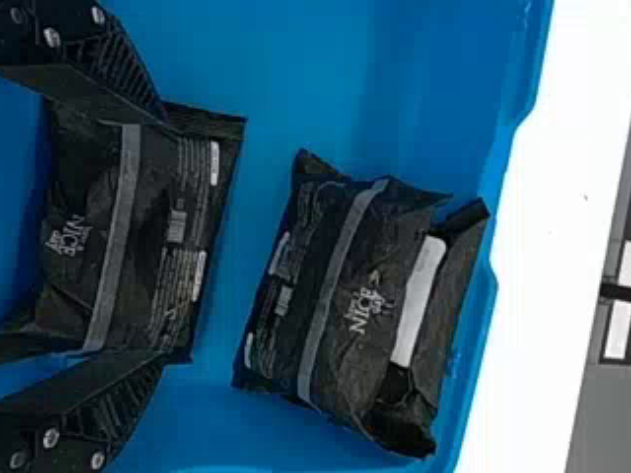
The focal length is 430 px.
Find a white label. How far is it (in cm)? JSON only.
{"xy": [420, 282], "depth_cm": 20.6}
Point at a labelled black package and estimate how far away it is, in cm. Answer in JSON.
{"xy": [140, 178], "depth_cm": 20.0}
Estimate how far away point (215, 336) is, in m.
0.24
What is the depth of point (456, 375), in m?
0.22
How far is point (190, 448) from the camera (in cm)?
19.2
